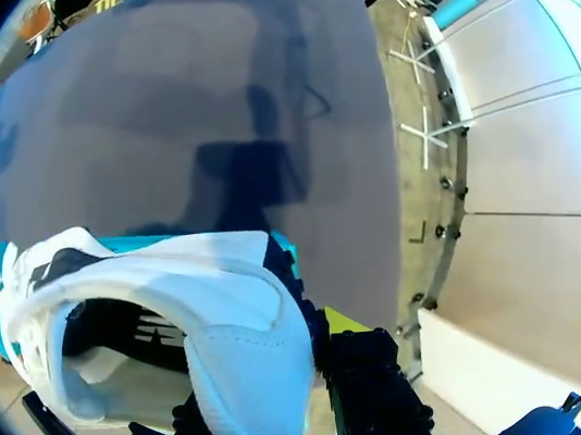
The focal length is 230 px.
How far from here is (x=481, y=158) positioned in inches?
43.44

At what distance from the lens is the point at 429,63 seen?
1.281 m

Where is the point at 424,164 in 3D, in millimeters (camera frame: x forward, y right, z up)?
(1282, 865, 347)

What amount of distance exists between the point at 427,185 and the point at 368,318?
1.220 m

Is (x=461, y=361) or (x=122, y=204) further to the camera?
(x=461, y=361)

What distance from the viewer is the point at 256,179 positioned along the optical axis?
356 millimetres

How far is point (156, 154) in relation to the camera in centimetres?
32.6

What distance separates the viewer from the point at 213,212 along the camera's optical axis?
1.131ft

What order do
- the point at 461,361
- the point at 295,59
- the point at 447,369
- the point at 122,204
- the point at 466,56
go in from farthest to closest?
the point at 466,56, the point at 447,369, the point at 461,361, the point at 295,59, the point at 122,204

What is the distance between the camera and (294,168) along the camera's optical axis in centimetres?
36.6

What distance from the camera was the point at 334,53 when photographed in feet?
1.231

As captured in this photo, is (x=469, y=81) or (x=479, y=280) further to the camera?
(x=469, y=81)

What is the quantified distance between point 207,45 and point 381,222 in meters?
0.480

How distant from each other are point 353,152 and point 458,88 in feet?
5.142

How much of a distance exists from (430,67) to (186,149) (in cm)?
190.5

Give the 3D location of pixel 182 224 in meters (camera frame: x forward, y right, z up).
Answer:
(0.336, -0.172, -0.011)

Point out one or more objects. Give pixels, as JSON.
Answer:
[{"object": "white shoe", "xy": [176, 281]}]

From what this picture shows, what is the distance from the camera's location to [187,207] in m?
0.337
